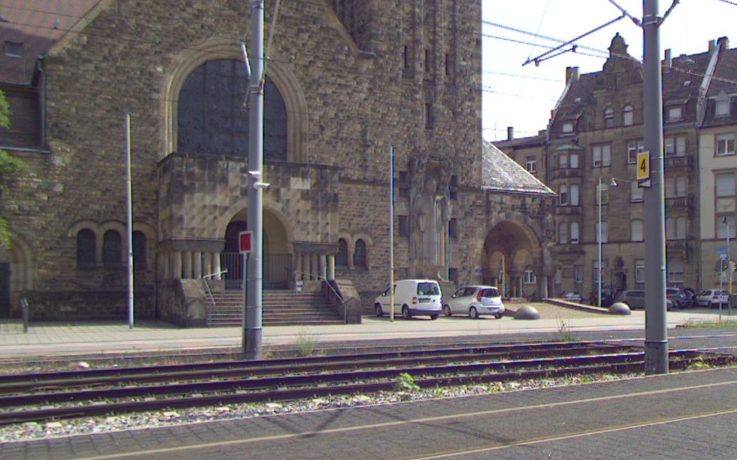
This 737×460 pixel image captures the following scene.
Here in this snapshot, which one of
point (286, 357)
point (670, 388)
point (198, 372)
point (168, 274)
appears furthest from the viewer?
point (168, 274)

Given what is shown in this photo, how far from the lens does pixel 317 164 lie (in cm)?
3471

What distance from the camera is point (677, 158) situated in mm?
65126

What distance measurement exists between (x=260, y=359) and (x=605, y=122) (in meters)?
62.5

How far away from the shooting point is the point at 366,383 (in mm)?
10693

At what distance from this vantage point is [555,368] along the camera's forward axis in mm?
12059

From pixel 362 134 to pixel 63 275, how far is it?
51.1 feet

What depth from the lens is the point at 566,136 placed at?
241 feet

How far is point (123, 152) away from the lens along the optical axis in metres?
29.3

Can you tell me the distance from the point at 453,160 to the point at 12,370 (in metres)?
31.5

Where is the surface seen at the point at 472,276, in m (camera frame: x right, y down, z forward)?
(6.01, 2.52, 42.33)

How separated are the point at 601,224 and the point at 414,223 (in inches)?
1428

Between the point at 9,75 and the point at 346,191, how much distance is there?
16.7 m

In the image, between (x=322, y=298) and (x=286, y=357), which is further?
(x=322, y=298)

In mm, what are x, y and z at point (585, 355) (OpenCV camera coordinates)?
(4251, 2347, 14223)

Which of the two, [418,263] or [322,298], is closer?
[322,298]

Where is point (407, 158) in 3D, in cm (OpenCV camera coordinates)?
(215, -369, 4065)

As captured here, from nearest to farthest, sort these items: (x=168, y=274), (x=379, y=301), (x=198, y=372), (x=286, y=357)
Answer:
(x=198, y=372) < (x=286, y=357) < (x=168, y=274) < (x=379, y=301)

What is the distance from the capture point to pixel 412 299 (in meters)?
34.9

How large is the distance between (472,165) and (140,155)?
1779 centimetres

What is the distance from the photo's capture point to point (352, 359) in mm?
13951

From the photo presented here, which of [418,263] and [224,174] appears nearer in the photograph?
[224,174]

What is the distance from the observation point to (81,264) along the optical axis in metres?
33.8
